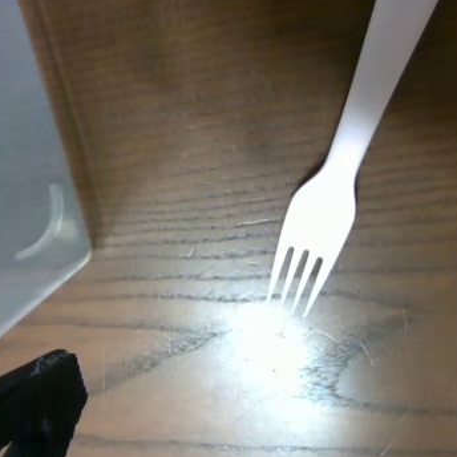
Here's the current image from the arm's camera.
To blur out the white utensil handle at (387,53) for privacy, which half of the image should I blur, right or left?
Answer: Right
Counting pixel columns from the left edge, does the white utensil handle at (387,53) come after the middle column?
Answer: Yes
